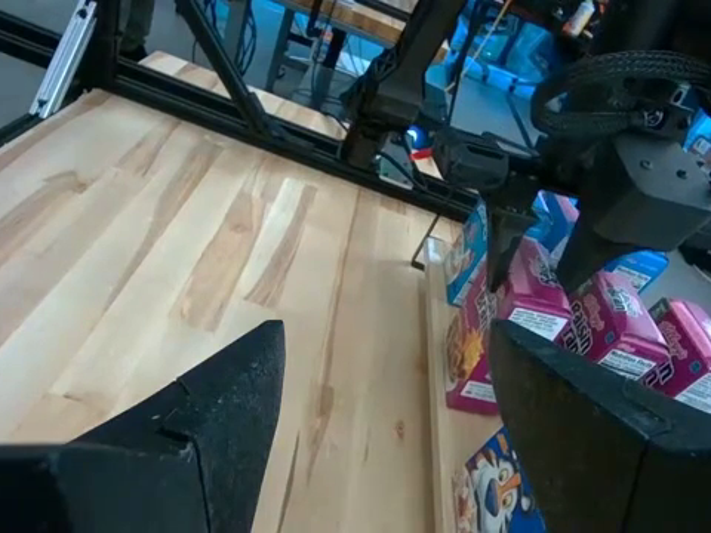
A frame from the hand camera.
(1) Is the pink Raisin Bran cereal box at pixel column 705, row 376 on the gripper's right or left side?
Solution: Right.
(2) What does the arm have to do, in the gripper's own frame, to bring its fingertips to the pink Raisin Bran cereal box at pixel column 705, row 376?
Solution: 233 millimetres to the right, 134 millimetres down, 185 millimetres forward.
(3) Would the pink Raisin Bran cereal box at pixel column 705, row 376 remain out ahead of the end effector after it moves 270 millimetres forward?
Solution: No.
